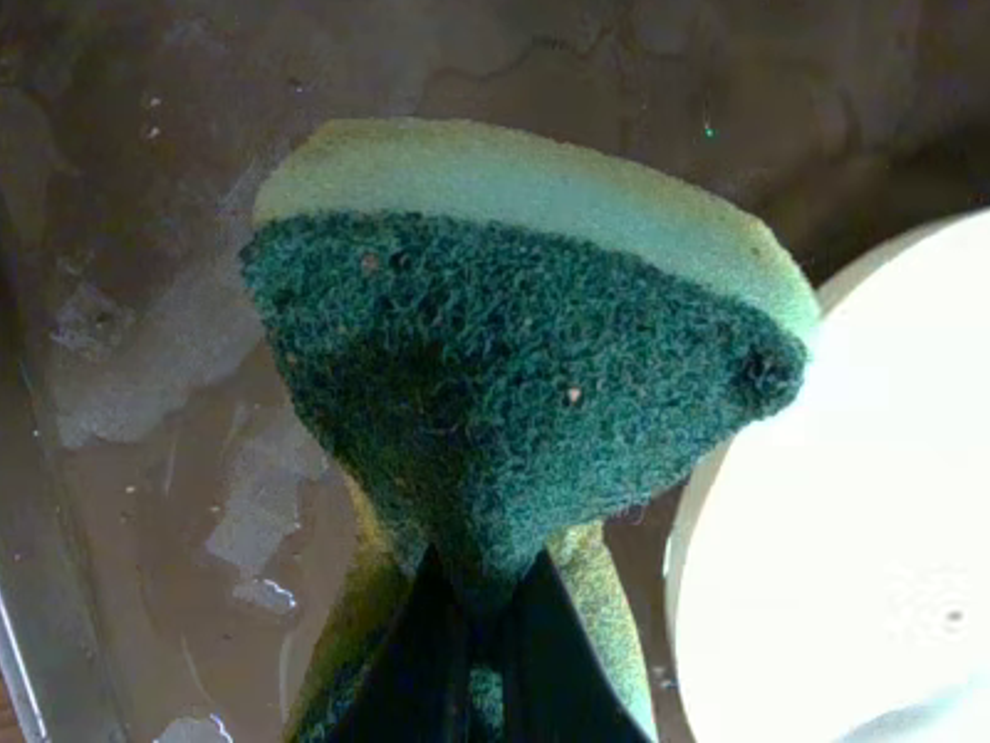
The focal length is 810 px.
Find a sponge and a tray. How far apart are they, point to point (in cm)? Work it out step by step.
Sponge: at (538, 313), depth ≈ 7.5 cm
Tray: at (884, 38), depth ≈ 19.3 cm
Gap in the image plane ≈ 11.1 cm
Depth gap = 19.3 - 7.5 = 11.8 cm
Distance = √(gap in the image plane² + depth gap²) = √(11.1² + 11.8²) = 16.2 cm
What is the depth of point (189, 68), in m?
0.145
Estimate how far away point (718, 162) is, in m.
0.187
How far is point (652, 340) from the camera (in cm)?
7.7
